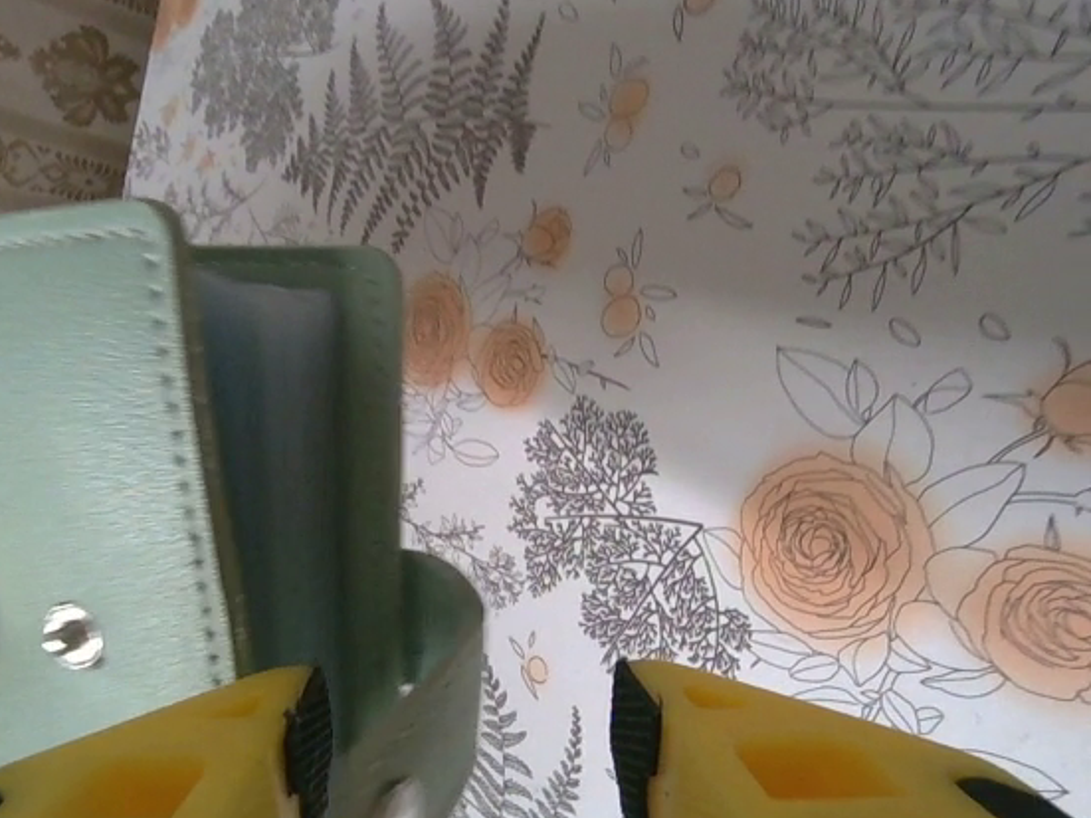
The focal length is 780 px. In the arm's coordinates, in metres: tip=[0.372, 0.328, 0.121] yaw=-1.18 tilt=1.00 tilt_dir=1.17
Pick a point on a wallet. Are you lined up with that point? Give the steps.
Wallet: at (147, 424)
Spot straight below the gripper: (833, 632)
Error right in the picture ≈ -0.021 m
Error up in the picture ≈ 0.033 m
Picture right, in the arm's axes = (cos(yaw), sin(yaw)) = (cos(-1.18), sin(-1.18)) = (0.381, -0.925)
Picture up, in the arm's axes = (-sin(yaw), cos(yaw)) = (0.925, 0.381)
Move = error right · picture right + error up · picture up = -0.021 · (0.381, -0.925) + 0.033 · (0.925, 0.381) = (0.023, 0.032) m
New position = tip + move = (0.372, 0.328) + (0.023, 0.032) = (0.395, 0.360) m
Length of the move = √(0.023² + 0.032²) = 0.039 m
Lined up (within 0.02 m)? 0.039 ≥ 0.02, so no
